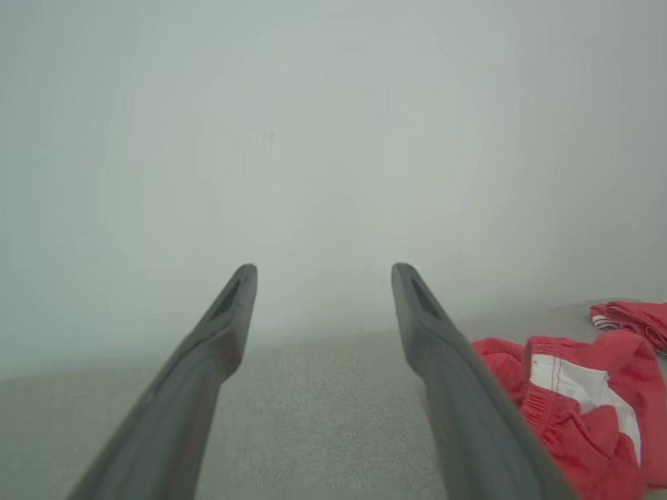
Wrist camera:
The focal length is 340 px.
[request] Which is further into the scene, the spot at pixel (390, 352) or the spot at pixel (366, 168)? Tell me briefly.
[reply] I'd go with the spot at pixel (366, 168).
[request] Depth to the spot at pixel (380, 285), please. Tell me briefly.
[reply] It's roughly 60.6 cm from the lens.
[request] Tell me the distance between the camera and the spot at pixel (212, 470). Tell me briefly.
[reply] It's about 24.8 cm away.
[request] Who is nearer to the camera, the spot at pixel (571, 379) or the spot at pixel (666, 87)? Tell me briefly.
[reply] It looks like the spot at pixel (571, 379) is nearer.
